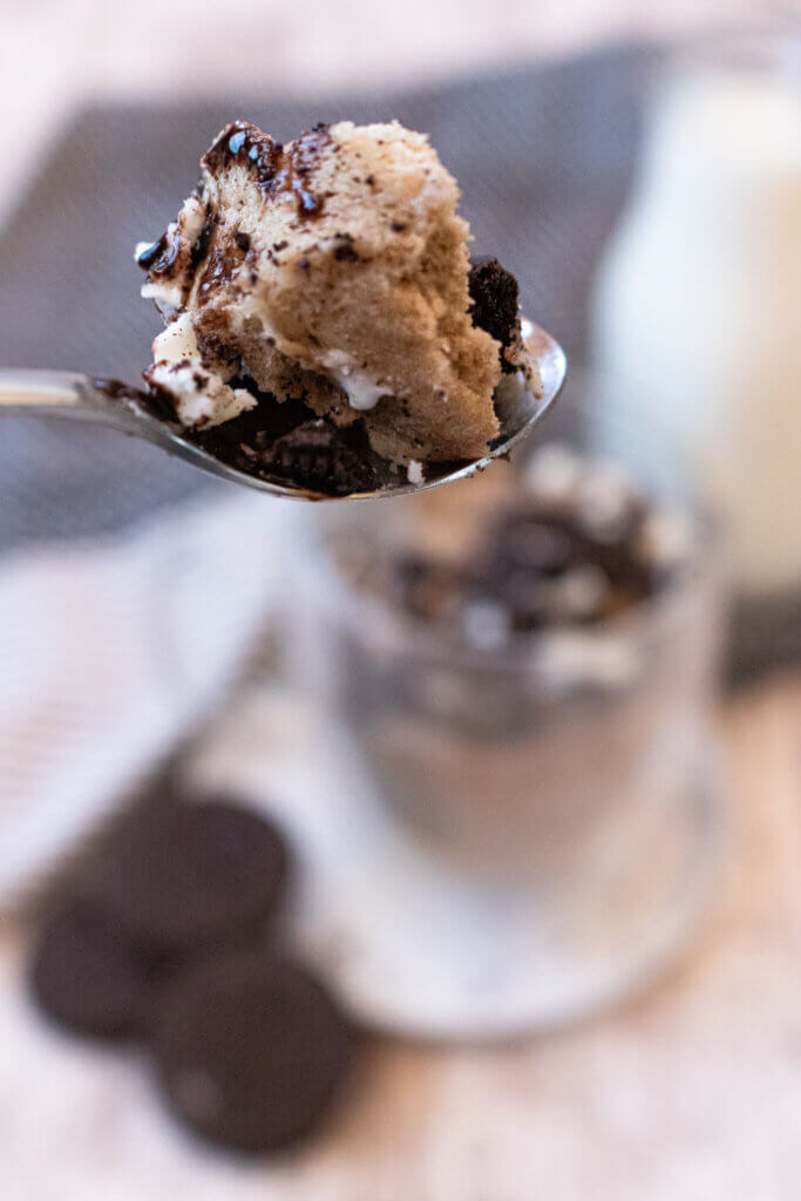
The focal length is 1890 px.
Depth reading at the chunk of mug cake at pixel x=332, y=294? I need it in cm. Roughly is fine. -> 20 cm
Depth reading at the crushed oreo cookie piece at pixel x=495, y=303? I need it in cm. Roughly is fine. -> 21 cm
Depth reading at pixel x=223, y=438? I need it in cm. Roughly is fine. -> 21 cm
Depth reading at pixel x=386, y=292? I need it in cm. Roughly is fine. -> 20 cm
Depth reading at pixel x=326, y=147? I need it in cm. Roughly is fine. -> 21 cm
Depth reading at pixel x=454, y=439? I need it in cm. Roughly is fine. -> 21 cm
